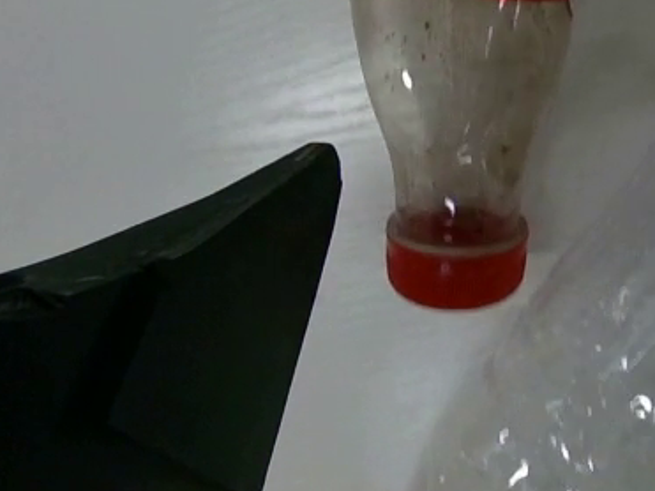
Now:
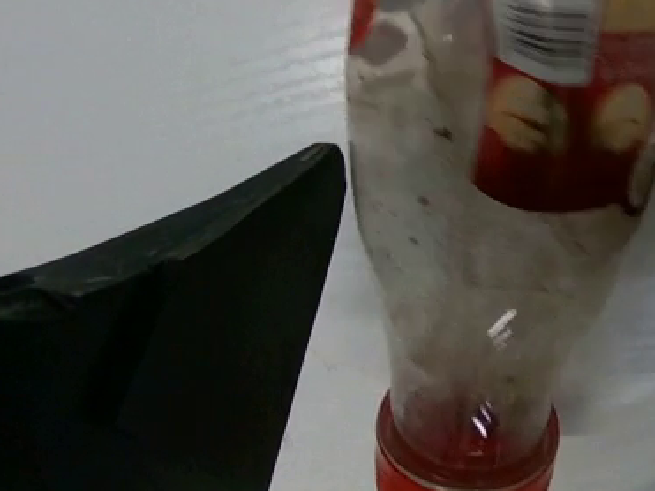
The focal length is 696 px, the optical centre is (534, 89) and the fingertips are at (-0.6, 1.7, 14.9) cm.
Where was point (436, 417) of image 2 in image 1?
[437, 200]
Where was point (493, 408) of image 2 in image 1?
[486, 181]
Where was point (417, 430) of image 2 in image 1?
[420, 211]
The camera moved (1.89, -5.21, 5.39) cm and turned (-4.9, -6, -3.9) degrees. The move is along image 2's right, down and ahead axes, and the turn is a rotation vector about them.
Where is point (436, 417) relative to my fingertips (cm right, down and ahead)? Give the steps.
Same point in image 1: (437, 200)
Lens distortion: small
Corrected for the turn = (437, 200) rotated by (4.9, 6, 3.9) degrees = (506, 135)
Parallax in y = 135 - 417 = -282 px
Pixels from centre = 135 - 89 = 46 px
Depth = (focal length · move down - pixels from centre · move ahead) / parallax = (696 · (-5.21) - 46 · 5.39) / (-282) = (-3626.16 - 247.94) / (-282) = -3874.1 / (-282) = 13.7 cm
Right of the camera = (x - centre x) · depth / focal length = (436 - 534) · 13.7 / 696 = -1.9 cm
Down from the camera = (y - centre y) · depth / focal length = (417 - 89) · 13.7 / 696 = 6.5 cm
Offset = (right, down, depth) - fingertips = (-1.9, 6.5, 13.7) - (-0.6, 1.7, 14.9) = (-1.3, 4.8, -1.2) cm
If I closed now, would that point be between the fingertips? no
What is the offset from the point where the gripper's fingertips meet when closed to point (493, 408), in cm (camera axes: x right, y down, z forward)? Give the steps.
Same point in image 1: (486, 181)
Lens distortion: small
Corrected for the turn = (486, 181) rotated by (4.9, 6, 3.9) degrees = (555, 120)
Parallax in y = 120 - 408 = -288 px
Pixels from centre = 120 - 89 = 31 px
Depth = (focal length · move down - pixels from centre · move ahead) / parallax = (696 · (-5.21) - 31 · 5.39) / (-288) = (-3626.16 - 167.09) / (-288) = -3793.25 / (-288) = 13.2 cm
Right of the camera = (x - centre x) · depth / focal length = (493 - 534) · 13.2 / 696 = -0.8 cm
Down from the camera = (y - centre y) · depth / focal length = (408 - 89) · 13.2 / 696 = 6.0 cm
Offset = (right, down, depth) - fingertips = (-0.8, 6.0, 13.2) - (-0.6, 1.7, 14.9) = (-0.2, 4.3, -1.7) cm
If I closed now, would that point be between the fingertips? maybe
